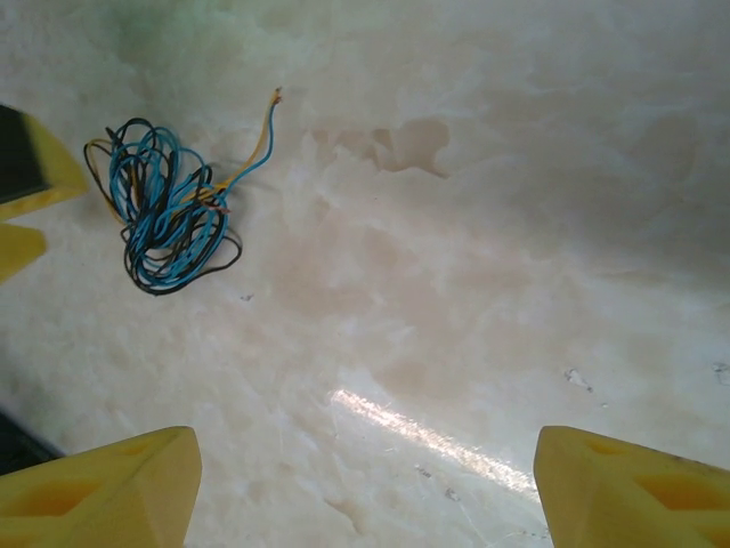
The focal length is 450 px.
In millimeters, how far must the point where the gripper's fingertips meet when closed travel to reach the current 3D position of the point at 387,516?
159

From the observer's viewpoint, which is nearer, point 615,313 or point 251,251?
point 615,313

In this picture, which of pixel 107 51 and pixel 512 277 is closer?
pixel 512 277

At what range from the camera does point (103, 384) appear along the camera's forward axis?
32.9 centimetres

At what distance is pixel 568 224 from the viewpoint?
18.6cm

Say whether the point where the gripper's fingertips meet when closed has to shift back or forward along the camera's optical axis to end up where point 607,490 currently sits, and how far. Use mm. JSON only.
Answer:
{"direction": "back", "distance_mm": 26}

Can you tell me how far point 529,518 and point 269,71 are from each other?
0.263 meters

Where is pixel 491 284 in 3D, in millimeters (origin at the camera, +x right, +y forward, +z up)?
(56, 201, -3)

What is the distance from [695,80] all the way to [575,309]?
0.096 metres

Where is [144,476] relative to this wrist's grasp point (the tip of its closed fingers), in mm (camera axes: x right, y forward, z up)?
(-37, -20, 3)

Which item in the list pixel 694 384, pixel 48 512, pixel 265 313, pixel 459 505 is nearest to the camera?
pixel 48 512

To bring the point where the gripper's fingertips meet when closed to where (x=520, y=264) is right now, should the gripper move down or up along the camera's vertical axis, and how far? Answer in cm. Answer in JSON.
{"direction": "up", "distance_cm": 4.2}

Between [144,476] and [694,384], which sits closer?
[144,476]

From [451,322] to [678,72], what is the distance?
13.3 centimetres

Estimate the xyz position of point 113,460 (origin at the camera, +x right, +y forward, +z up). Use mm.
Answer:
(-43, 76, -31)

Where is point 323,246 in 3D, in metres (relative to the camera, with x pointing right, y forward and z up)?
(-0.022, 0.240, 0.018)

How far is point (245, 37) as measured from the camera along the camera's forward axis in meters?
0.262

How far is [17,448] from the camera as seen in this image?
0.367 meters

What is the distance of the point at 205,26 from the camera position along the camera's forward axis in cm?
27.6

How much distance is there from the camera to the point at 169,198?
278 mm

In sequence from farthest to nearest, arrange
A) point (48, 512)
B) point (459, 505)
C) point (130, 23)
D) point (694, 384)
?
point (130, 23) > point (459, 505) > point (694, 384) > point (48, 512)

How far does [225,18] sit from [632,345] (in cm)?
28.0

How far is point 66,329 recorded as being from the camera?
1.142ft

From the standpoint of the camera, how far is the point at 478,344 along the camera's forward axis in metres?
0.204

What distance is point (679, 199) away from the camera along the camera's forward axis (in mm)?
169

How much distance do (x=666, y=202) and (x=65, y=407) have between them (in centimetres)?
41.8

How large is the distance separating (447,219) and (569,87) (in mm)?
74
